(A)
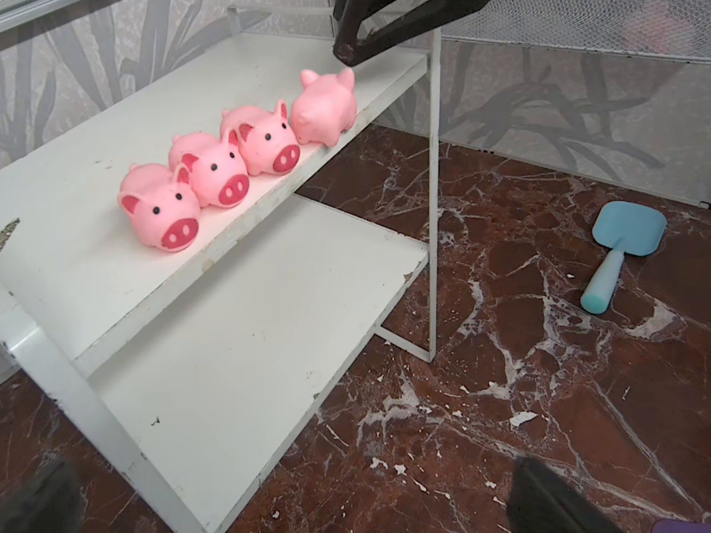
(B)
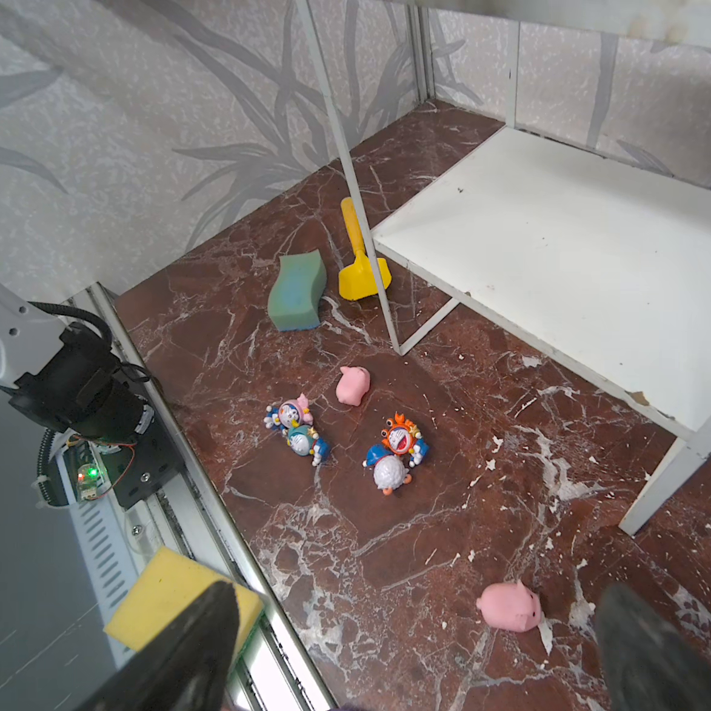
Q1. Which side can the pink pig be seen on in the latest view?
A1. Right.

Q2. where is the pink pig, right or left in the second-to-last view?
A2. Left.

